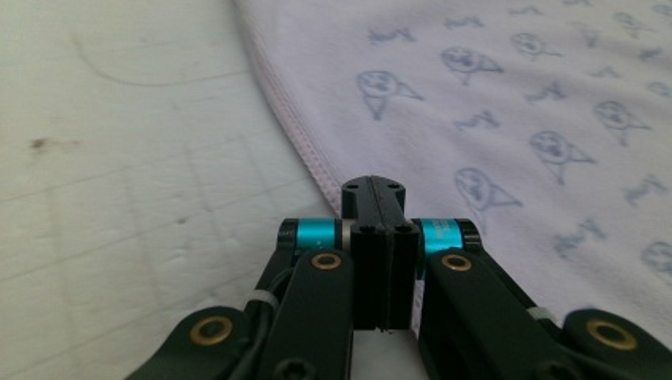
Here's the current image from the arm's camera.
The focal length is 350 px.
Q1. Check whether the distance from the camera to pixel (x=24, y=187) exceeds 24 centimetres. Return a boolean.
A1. False

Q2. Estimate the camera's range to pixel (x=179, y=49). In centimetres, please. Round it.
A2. It's 14 centimetres away.

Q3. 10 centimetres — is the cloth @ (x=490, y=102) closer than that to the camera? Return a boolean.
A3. False

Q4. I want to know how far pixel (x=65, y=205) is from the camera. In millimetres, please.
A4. Estimated at 102 millimetres.

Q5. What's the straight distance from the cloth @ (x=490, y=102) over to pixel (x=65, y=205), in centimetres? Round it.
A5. Around 18 centimetres.

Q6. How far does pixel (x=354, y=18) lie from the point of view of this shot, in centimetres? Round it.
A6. Somewhere near 18 centimetres.

